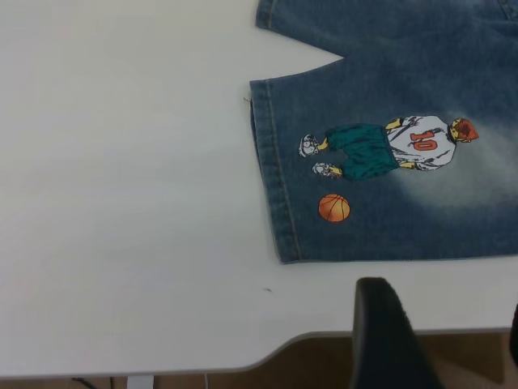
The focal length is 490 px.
<question>Can you estimate how far the stitched hem at column 283, row 224 is from the orange ball at column 333, row 207? Answer in m. Round it. Leave out the unit.</question>
<answer>0.04</answer>
<question>0.05 meters wide hole, the orange ball pass or not
Answer yes or no.</question>
<answer>Yes</answer>
<question>From the camera, how far is the orange ball? Answer in m. Round it. Leave out the unit.</question>
<answer>0.40</answer>
